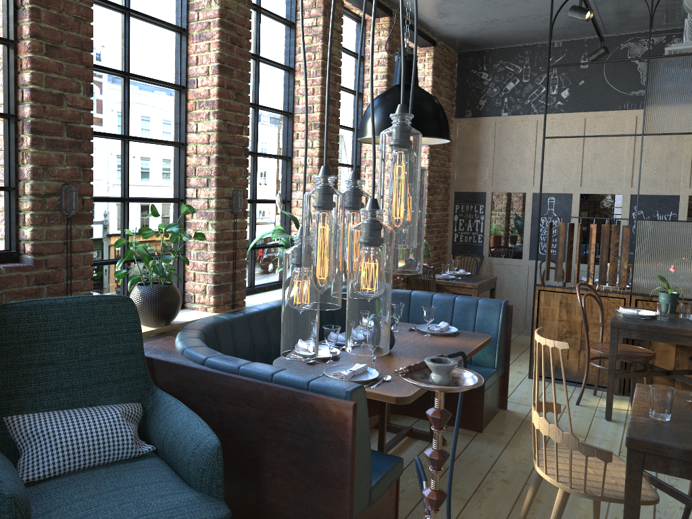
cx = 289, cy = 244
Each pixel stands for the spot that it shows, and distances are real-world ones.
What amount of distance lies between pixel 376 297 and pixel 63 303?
1.80m

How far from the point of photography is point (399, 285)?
607 centimetres

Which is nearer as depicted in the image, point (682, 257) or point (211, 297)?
point (211, 297)

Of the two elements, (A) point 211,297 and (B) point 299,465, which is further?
(A) point 211,297

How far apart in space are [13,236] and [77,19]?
998 mm

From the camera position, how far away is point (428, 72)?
6531 mm

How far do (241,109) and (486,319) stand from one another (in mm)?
2273

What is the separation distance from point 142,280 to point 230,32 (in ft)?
5.13

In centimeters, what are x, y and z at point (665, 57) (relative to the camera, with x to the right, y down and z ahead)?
(288, -143, 457)

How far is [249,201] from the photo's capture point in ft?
13.9

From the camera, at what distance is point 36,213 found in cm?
255

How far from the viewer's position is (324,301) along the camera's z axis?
3.61 ft

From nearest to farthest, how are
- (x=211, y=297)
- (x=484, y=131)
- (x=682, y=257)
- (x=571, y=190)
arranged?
(x=211, y=297), (x=682, y=257), (x=571, y=190), (x=484, y=131)

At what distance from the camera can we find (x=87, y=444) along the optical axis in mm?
2218

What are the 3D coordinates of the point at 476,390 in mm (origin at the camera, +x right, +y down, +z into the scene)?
(1240, 969, 3948)

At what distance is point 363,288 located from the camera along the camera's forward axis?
1003 millimetres

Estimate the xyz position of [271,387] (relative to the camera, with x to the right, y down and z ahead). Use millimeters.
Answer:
(-71, 569, 2363)

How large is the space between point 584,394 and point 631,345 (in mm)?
541

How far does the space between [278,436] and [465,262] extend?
5.36 metres

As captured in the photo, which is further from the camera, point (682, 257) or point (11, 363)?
point (682, 257)

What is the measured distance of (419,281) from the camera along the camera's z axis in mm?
5880

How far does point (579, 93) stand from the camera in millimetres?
6474

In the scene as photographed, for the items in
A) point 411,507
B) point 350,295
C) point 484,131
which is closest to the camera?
point 350,295
